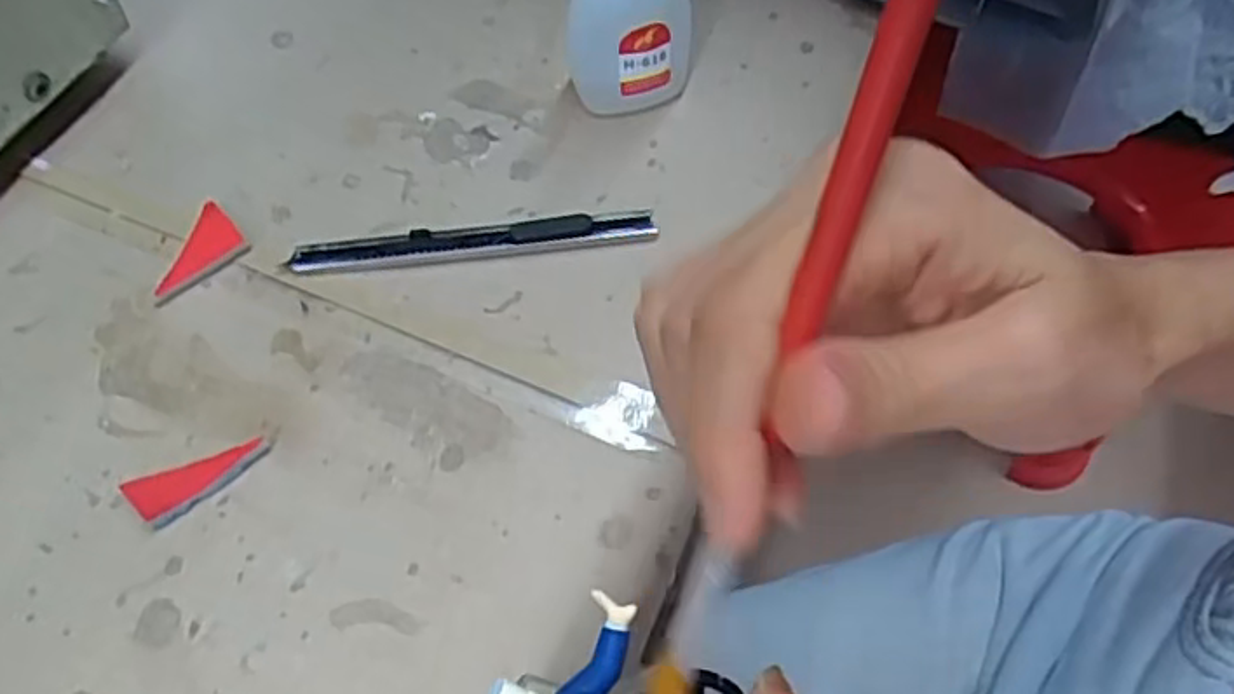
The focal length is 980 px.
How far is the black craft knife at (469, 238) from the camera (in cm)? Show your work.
Edges: (286, 259), (656, 224)
Actual size across the line of sight ≈ 12.8 cm
Size in pixels = √((656 - 286)² + (259 - 224)²) = 372 px
Distance = focal length · actual size / size in pixels = 980 · 12.8 / 372 = 33.7 cm
